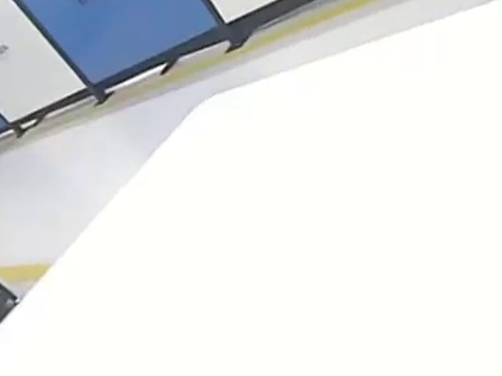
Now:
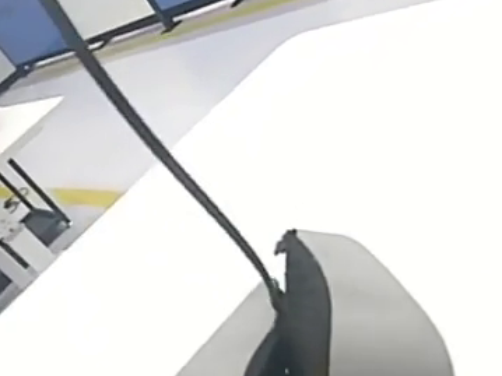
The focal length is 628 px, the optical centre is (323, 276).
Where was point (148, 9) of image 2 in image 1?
[79, 83]
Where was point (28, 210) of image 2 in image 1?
out of view
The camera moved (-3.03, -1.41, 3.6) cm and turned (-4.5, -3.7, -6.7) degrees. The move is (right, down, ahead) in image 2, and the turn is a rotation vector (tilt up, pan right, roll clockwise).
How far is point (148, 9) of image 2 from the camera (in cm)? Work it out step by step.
Match in image 1: (79, 83)
Lens distortion: small
With the camera's turn undone = (79, 83) rotated by (4.5, 3.7, 6.7) degrees = (145, 7)
Disparity in x = 145 - 148 = -3 px, too small to triangulate
Depth by eye: about 383.1 cm
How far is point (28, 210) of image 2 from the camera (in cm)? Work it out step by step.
Match in image 1: out of view, so can't triangulate
Depth by eye: about 262.6 cm
